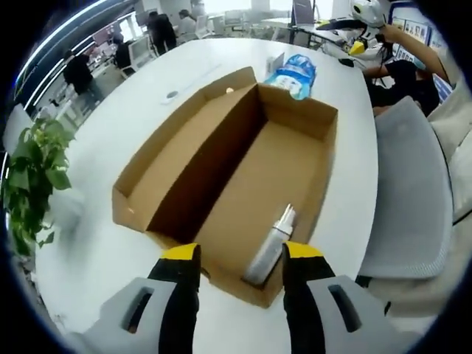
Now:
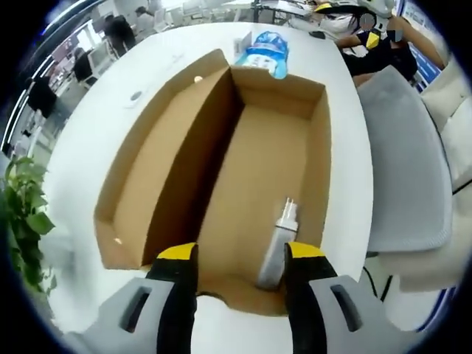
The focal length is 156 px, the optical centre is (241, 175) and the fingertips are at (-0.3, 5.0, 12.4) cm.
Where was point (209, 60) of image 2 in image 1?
[240, 76]
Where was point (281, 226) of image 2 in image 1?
[278, 228]
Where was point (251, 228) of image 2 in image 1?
[251, 227]
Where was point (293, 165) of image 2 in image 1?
[300, 177]
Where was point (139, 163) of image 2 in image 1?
[163, 154]
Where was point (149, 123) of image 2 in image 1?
[180, 121]
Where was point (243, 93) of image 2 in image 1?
[266, 109]
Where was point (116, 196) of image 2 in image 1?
[137, 177]
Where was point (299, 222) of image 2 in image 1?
[294, 227]
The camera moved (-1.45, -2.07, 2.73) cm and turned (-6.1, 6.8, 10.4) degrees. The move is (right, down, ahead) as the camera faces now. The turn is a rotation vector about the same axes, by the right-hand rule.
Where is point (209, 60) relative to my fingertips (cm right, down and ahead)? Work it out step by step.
In image 1: (240, 76)
Lens distortion: too large to triangulate
Estimated depth ≈ 20.5 cm
Right of the camera ≈ -5.5 cm
Down from the camera ≈ -19.2 cm
Offset = (right, down, depth) - fingertips = (-5.5, -19.2, 20.5) - (-0.3, 5.0, 12.4) = (-5.2, -24.2, 8.1) cm
Between the fingers? no
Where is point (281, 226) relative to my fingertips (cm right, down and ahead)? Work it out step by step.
In image 1: (278, 228)
Lens distortion: small
Without the rotation = (278, 228) rotated by (6.1, -6.8, -10.4) degrees = (265, 204)
Disparity in y = 204 - 226 = -22 px
Pixels from centre = 204 - 175 = 29 px
Depth = (focal length × move down - pixels from centre × move ahead) / disparity = (156 × (-2.07) - 29 × 2.73) / (-22) = (-322.92 - 79.17) / (-22) = -402.09 / (-22) = 18.3 cm
Right of the camera ≈ 4.9 cm
Down from the camera ≈ 6.3 cm
Offset = (right, down, depth) - fingertips = (4.9, 6.3, 18.3) - (-0.3, 5.0, 12.4) = (5.2, 1.3, 5.9) cm
Between the fingers? no
